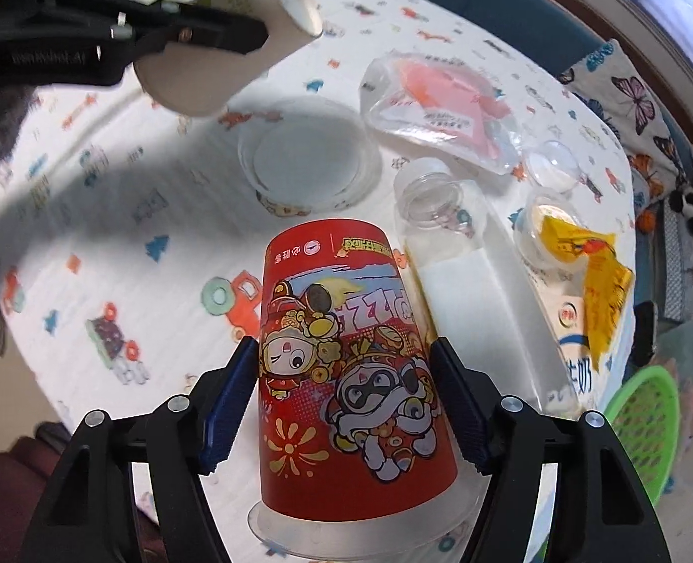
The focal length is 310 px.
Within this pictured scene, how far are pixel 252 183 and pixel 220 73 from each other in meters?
0.082

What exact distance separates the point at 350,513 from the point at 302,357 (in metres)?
0.049

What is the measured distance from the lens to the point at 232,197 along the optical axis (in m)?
0.184

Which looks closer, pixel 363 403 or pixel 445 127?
pixel 363 403

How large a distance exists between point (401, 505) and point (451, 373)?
0.147 feet

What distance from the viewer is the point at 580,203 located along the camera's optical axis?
9.65 inches

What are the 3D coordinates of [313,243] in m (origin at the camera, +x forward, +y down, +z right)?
(0.110, -0.014, -0.012)

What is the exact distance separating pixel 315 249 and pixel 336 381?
4.7cm

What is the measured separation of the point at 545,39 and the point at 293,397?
1260 millimetres

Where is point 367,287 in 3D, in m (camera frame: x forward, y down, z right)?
(0.103, 0.002, 0.007)

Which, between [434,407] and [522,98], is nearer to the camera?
[434,407]

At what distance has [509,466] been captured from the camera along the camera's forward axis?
0.172ft

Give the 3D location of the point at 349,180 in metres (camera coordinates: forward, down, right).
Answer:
(0.201, -0.068, 0.002)

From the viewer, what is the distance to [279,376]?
0.305 feet

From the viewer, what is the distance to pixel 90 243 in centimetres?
15.7

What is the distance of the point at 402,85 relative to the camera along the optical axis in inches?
7.43

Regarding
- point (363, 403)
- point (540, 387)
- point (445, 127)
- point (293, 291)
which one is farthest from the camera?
point (445, 127)

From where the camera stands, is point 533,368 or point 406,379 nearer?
point 406,379

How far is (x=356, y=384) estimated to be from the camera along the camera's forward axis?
0.085 metres

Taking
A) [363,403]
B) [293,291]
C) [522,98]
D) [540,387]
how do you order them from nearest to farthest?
[363,403]
[293,291]
[540,387]
[522,98]

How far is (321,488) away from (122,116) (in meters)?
0.299

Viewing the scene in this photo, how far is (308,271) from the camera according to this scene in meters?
0.105

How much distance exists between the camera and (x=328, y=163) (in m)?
0.203
